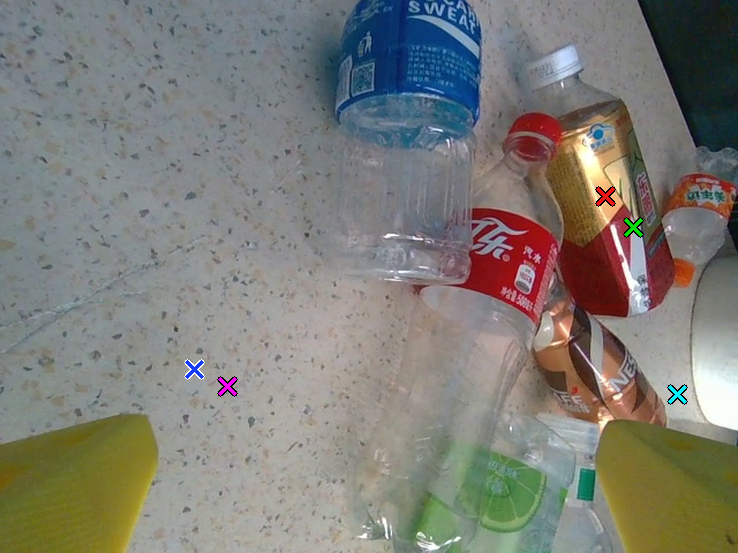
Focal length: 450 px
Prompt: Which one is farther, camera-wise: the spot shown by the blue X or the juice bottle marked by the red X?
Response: The juice bottle marked by the red X

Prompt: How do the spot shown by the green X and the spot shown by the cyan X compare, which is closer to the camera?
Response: The spot shown by the green X

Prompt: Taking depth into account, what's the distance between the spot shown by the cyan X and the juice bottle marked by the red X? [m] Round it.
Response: About 0.35 m

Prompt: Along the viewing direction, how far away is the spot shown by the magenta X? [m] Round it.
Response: About 0.18 m

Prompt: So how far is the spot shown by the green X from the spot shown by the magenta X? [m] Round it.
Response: About 0.26 m

